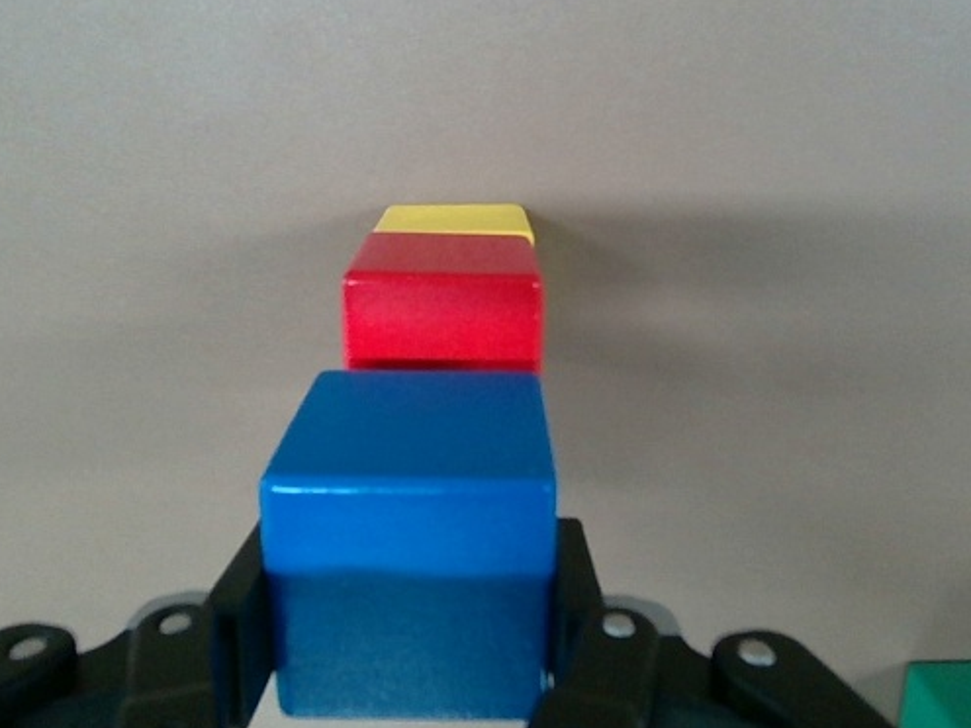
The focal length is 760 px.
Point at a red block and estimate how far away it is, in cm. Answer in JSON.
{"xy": [443, 300], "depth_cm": 18.1}
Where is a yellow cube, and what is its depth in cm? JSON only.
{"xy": [455, 220], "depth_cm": 24.9}
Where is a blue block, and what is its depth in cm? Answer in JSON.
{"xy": [410, 560], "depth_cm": 12.7}
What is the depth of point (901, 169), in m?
0.27
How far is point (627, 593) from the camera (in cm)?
32.3
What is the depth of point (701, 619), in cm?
32.6
